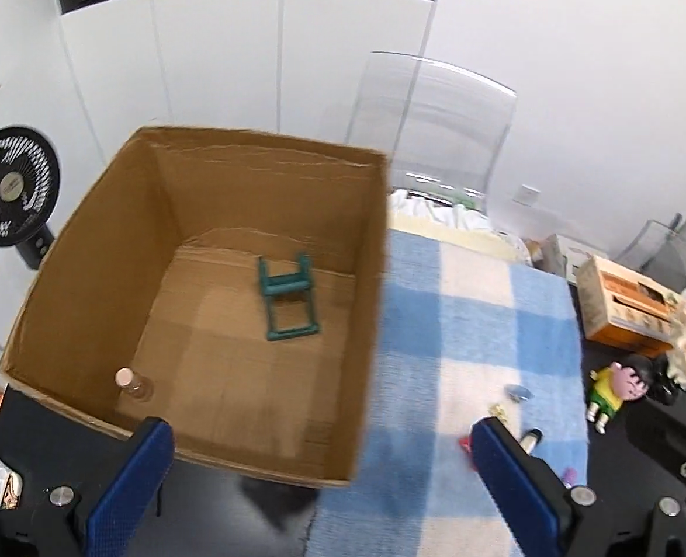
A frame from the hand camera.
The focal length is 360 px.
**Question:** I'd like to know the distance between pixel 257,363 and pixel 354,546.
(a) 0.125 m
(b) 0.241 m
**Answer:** (b) 0.241 m

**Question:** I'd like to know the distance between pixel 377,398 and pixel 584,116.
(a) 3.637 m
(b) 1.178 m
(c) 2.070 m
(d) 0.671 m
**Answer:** (b) 1.178 m

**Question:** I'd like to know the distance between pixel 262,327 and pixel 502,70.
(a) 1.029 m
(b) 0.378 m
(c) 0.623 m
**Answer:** (a) 1.029 m

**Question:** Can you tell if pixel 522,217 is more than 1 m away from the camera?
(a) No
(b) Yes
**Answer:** (b) Yes

